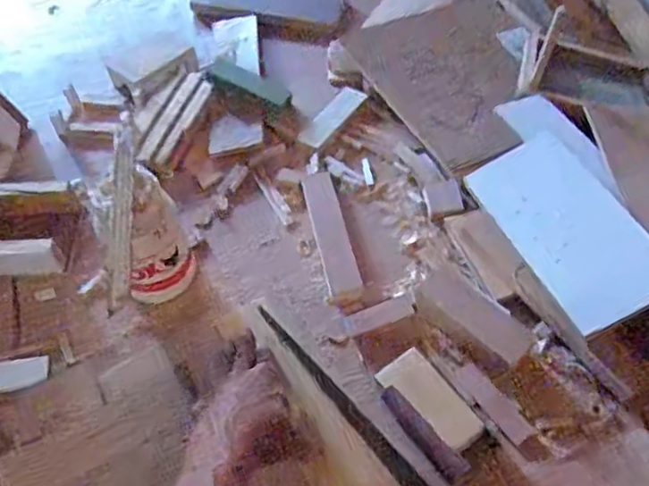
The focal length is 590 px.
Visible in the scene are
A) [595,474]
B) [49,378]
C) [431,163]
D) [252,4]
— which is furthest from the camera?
[252,4]

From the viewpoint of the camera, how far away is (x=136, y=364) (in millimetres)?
582

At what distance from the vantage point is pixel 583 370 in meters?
0.574

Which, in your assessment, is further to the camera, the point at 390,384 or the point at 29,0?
the point at 29,0

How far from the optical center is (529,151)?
0.687m

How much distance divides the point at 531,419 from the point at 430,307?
0.471 feet

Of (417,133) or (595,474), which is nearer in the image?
(595,474)

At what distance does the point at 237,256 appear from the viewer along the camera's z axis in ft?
2.239

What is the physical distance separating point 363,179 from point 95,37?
0.555 meters

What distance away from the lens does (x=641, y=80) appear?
80.3cm

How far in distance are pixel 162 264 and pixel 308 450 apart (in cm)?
23.1

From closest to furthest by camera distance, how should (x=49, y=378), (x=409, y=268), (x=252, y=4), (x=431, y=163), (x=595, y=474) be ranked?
(x=595, y=474), (x=49, y=378), (x=409, y=268), (x=431, y=163), (x=252, y=4)

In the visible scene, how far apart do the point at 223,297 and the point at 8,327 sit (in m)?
0.225

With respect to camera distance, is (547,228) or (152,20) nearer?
(547,228)

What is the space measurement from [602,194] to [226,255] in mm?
415

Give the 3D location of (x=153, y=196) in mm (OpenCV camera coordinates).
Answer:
(-166, -46, 578)

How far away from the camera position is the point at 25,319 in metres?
0.629

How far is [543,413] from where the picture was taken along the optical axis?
0.554m

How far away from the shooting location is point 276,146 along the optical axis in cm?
76.6

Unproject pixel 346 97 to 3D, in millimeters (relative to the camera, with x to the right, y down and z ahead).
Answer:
(30, -200, 820)

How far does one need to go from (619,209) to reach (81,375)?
565 mm

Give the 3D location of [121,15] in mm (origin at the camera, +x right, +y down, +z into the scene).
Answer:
(-345, -386, 1010)

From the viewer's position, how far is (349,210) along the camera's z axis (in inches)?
28.04
